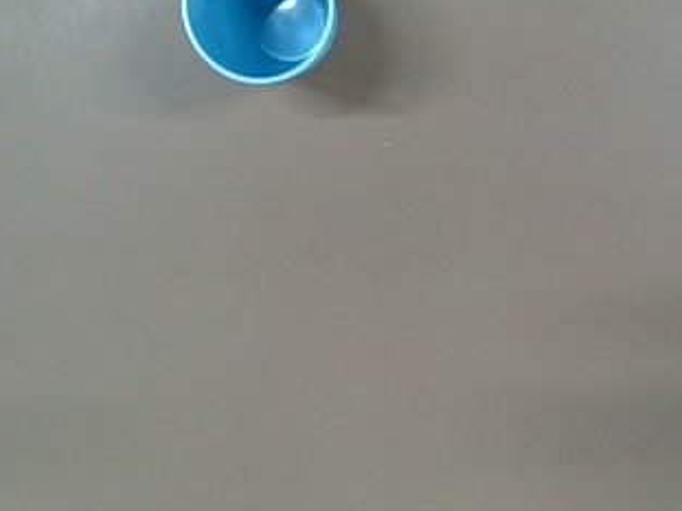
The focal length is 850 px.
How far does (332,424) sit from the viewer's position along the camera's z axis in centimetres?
59.1

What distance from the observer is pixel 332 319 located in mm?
576

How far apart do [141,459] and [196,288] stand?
12.9 cm

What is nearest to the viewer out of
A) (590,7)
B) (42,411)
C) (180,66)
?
(590,7)

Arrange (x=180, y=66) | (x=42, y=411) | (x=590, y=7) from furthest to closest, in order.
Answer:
(x=42, y=411)
(x=180, y=66)
(x=590, y=7)

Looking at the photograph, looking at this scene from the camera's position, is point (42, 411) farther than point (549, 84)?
Yes

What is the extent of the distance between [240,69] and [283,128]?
92 millimetres

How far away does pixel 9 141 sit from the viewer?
1.886 feet

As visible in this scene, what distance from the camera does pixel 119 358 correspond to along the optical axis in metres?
0.60

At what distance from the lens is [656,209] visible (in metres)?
0.54

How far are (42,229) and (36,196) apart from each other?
2.2cm

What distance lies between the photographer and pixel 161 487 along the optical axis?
2.007ft

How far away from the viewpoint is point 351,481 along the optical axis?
597 millimetres

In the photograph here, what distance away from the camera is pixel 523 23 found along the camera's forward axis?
52.7 cm

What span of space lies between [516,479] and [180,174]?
30.8 cm

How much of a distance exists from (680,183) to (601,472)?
0.21 m

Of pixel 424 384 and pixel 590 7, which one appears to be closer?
pixel 590 7

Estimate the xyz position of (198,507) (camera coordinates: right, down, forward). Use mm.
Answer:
(-98, 176, 612)

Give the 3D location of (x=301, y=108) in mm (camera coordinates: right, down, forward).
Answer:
(-24, -95, 552)

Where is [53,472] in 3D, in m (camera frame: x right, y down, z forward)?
(-0.198, 0.151, 0.617)

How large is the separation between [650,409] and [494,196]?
0.18m

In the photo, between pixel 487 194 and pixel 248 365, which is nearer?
pixel 487 194

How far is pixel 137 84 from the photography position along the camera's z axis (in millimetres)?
560
